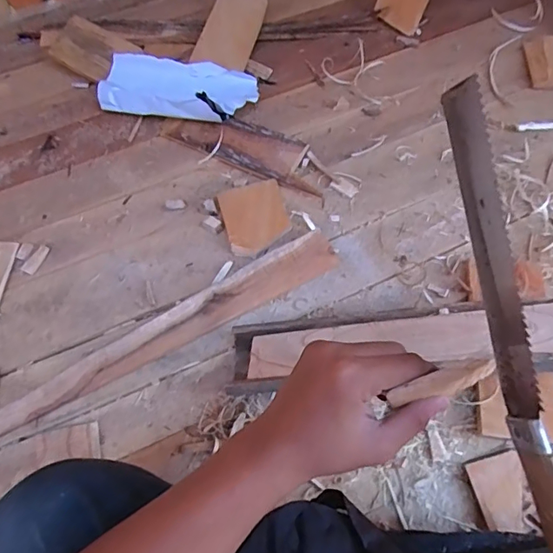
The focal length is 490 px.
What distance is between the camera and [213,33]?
2.894ft

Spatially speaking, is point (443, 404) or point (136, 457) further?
point (136, 457)

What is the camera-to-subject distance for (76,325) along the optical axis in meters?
0.681

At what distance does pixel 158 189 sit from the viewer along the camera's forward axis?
0.775 metres

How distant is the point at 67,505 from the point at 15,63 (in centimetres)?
82.6

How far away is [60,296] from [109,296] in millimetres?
71

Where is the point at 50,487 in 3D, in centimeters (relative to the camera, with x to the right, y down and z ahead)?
(-16.6, 15.5, 36.3)

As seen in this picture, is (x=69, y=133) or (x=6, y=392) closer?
(x=6, y=392)

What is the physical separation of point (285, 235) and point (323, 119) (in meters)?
0.243

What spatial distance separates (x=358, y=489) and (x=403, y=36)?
77.8 cm

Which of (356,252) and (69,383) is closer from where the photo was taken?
(69,383)

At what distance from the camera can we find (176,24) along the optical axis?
0.917 meters

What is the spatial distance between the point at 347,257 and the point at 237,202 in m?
0.186

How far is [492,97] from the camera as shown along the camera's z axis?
0.833m

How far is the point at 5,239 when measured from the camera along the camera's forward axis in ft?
2.417

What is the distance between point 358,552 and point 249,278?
1.222ft

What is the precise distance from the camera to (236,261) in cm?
70.6

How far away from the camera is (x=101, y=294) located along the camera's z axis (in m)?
0.699

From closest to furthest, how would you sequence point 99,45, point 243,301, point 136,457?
point 136,457
point 243,301
point 99,45

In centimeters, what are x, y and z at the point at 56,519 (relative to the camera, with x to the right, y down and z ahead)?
(-15.7, 17.3, 35.0)

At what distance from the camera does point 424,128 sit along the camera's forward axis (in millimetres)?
809

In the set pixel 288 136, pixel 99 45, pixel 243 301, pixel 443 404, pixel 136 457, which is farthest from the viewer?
pixel 99 45

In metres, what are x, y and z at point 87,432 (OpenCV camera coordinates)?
(-0.232, 0.192, 0.604)
